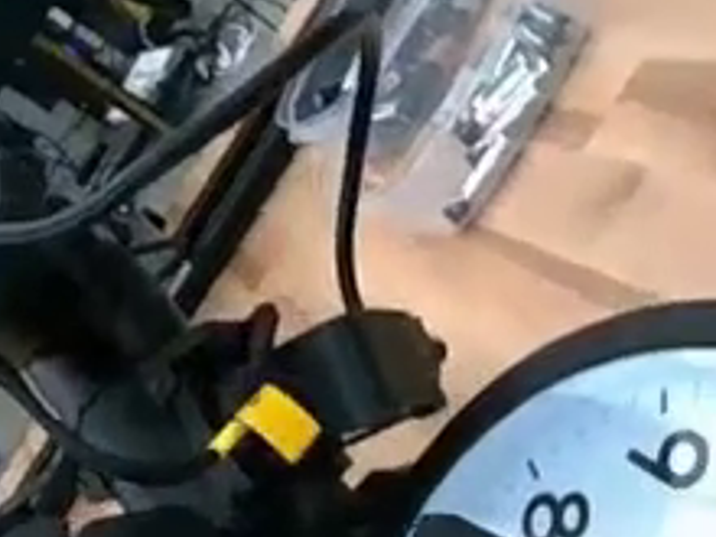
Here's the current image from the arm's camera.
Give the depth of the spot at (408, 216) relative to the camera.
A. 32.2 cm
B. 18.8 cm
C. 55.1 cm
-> C.
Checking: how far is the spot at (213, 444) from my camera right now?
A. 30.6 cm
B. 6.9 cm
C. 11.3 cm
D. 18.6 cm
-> A.
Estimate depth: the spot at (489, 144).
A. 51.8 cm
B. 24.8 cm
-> A.
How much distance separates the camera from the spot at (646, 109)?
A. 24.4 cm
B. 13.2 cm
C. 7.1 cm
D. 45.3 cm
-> D.
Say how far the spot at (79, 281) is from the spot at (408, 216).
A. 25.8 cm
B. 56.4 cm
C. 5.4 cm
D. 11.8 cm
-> A.
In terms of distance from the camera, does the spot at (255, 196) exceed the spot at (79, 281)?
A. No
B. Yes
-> B.
